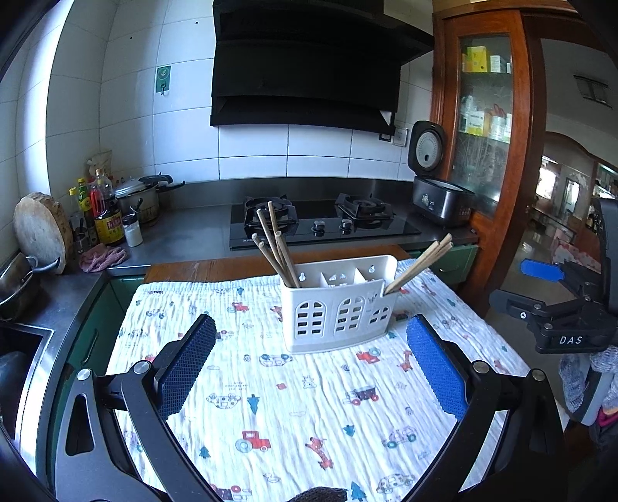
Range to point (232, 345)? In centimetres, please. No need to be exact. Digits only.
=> 38
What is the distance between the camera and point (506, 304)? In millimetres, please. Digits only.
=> 141
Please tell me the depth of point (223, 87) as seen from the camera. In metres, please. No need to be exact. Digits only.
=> 0.77
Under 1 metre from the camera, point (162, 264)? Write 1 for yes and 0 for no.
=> 1
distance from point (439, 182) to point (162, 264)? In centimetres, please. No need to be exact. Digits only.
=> 126
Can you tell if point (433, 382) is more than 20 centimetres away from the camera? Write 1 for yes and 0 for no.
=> 0
